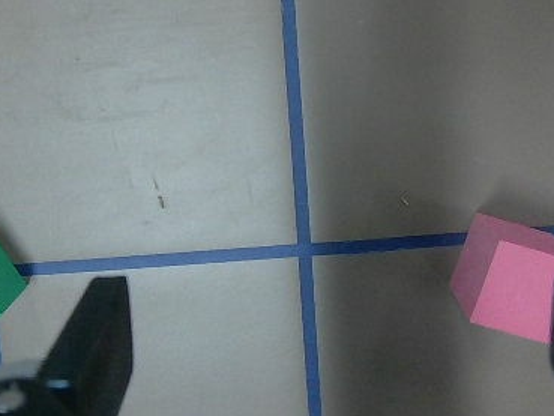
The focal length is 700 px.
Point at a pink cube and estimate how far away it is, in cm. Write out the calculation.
Position in the image: (517, 277)
Edge pixels: (498, 329), (534, 229)
Span in the image = √((534 − 498)² + (329 − 229)²) = 106 px
Real span ≈ 7.5 cm
Depth = focal length × real span / span in the image = 700 × 7.5 / 106 = 49.5 cm
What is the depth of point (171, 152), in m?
0.50
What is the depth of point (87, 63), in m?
0.49
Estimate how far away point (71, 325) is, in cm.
12.1
